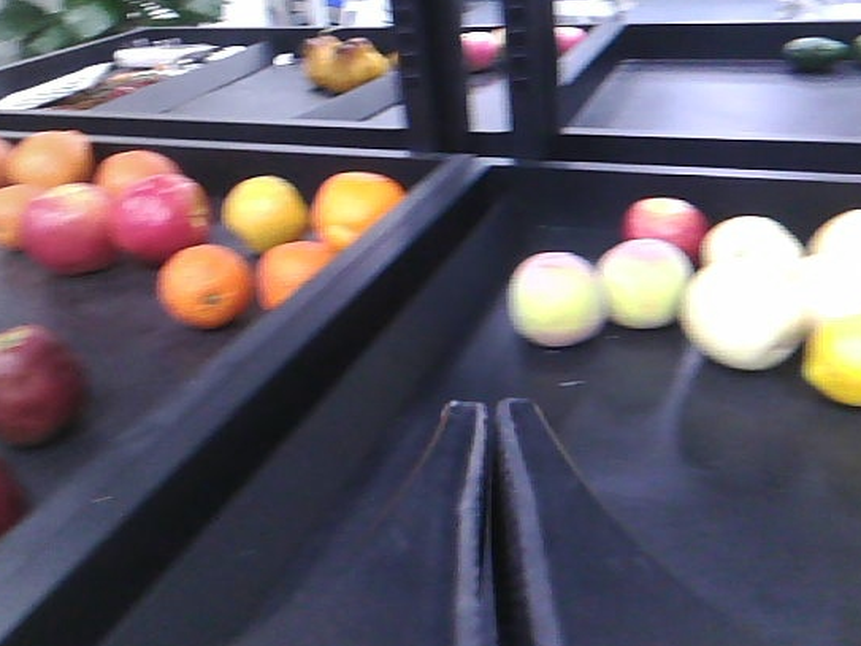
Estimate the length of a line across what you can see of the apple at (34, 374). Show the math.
True span ≈ 8.6 cm
Edge pixels: (34, 324), (34, 443)
Span in the image = 443 − 324 = 119 px
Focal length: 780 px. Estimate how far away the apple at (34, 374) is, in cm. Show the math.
Depth = focal length × true span / span in the image = 780 × 8.6 / 119 = 56.4 cm
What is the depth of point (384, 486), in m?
0.510
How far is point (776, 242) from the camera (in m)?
0.666
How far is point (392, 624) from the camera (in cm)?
6.3
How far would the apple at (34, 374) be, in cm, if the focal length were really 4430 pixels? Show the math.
Depth = focal length × true span / span in the image = 4430 × 8.6 / 119 = 320.2 cm
